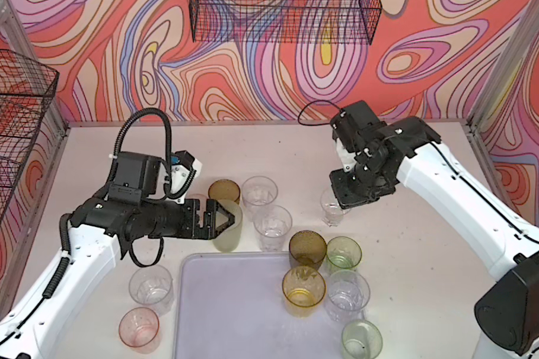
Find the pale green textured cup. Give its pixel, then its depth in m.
(362, 339), 0.847 m
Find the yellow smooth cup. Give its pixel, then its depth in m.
(303, 288), 0.916 m
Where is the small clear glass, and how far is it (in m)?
(321, 343), 0.856 m
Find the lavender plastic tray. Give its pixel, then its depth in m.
(234, 324), 0.870 m
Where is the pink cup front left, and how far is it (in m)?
(139, 328), 0.860 m
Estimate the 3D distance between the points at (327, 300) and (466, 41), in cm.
74.0
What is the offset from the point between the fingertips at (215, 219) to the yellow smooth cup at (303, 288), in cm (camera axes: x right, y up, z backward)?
17.6, -15.9, -11.2
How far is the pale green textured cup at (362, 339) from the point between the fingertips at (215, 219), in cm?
37.3
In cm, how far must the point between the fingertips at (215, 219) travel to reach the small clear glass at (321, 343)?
32.7
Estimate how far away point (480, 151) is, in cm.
122.7
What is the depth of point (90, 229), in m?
0.550
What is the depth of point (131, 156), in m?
0.632
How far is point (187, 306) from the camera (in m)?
0.898
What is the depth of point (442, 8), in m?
1.022
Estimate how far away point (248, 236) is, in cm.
99.2
